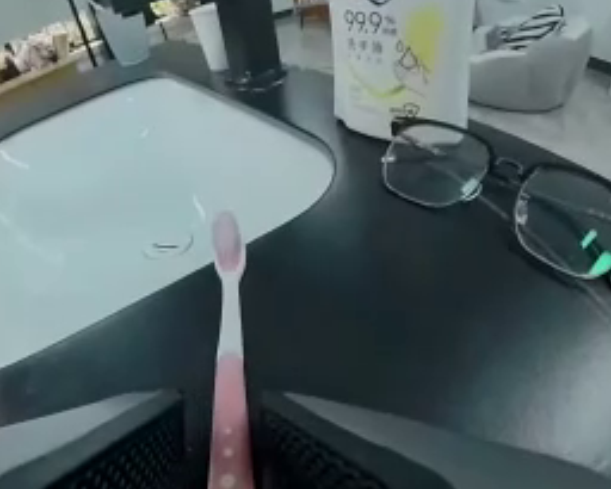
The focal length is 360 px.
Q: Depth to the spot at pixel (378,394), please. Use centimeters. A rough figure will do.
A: 13 cm.
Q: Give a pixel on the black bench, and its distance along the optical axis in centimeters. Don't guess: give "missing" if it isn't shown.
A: (478,294), 16 cm
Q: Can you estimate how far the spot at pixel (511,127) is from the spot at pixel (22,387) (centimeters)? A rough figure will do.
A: 217 cm.
